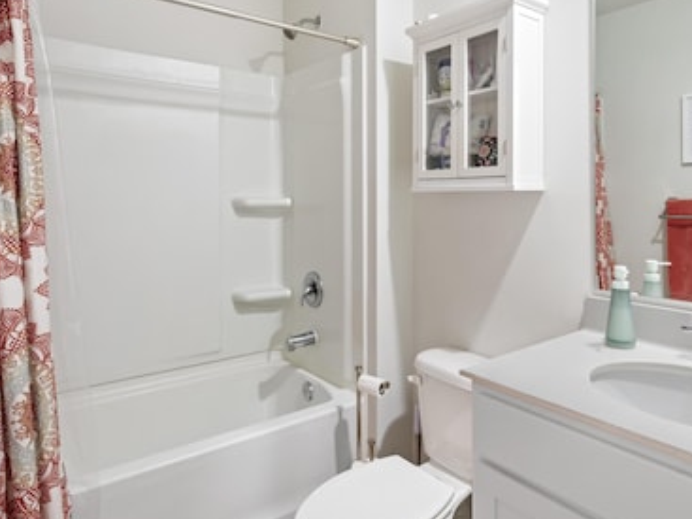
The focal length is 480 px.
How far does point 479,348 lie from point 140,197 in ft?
5.04

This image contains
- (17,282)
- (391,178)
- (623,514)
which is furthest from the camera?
(391,178)

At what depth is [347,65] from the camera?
1.97 metres

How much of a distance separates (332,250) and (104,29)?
4.42ft

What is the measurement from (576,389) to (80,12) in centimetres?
229

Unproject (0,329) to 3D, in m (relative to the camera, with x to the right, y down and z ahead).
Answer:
(-0.85, 0.16, 1.34)

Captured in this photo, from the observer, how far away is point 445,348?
1903 millimetres

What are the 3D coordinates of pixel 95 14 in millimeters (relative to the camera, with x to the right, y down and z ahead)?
(-1038, -1042, 2066)

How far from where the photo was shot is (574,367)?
114cm

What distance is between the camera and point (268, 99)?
2.39 m

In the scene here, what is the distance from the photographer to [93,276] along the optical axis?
2.10 metres

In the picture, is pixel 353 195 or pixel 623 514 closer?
pixel 623 514

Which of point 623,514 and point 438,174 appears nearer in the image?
point 623,514

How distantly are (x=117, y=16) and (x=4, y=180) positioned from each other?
114 cm

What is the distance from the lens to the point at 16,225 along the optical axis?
136 centimetres

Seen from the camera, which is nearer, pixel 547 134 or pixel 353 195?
pixel 547 134

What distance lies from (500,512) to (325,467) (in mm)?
959

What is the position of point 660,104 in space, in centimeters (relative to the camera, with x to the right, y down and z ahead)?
(86, -42, 119)

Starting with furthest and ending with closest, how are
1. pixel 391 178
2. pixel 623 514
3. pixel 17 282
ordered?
pixel 391 178, pixel 17 282, pixel 623 514

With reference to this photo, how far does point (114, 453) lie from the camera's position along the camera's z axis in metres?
2.14

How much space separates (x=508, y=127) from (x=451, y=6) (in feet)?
2.23

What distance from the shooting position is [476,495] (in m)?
1.20

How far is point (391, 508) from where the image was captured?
1398 mm
